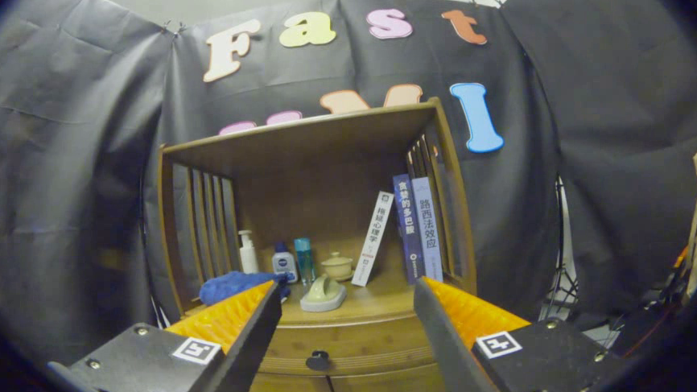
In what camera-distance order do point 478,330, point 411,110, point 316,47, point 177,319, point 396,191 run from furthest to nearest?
point 316,47 > point 177,319 > point 396,191 > point 411,110 > point 478,330

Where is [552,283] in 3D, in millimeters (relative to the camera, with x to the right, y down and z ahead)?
(913, 468, 846)

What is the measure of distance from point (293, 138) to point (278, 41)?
2.609ft

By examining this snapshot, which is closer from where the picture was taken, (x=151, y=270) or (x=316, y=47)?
(x=151, y=270)

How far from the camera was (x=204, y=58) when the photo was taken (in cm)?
91.7

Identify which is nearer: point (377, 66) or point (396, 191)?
point (396, 191)

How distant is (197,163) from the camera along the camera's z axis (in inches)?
21.39

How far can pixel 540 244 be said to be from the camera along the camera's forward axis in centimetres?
80.6

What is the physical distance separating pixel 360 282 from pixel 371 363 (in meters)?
0.237

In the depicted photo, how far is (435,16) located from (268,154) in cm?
114.1

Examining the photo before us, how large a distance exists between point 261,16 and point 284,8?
4.91 inches

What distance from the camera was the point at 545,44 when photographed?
732mm

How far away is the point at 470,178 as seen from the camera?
2.722 ft

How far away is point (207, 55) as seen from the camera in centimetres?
92.0

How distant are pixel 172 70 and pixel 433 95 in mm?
1154

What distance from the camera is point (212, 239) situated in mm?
581

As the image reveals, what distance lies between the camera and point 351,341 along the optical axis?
0.358 metres

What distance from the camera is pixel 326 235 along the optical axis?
74.9 centimetres

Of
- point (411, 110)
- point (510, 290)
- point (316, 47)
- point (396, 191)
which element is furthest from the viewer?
point (316, 47)

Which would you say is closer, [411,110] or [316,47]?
[411,110]

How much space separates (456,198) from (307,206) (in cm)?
46.1

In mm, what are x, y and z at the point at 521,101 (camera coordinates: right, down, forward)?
(706, -426, 833)

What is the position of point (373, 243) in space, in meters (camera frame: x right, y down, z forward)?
(0.056, 0.121, 0.574)
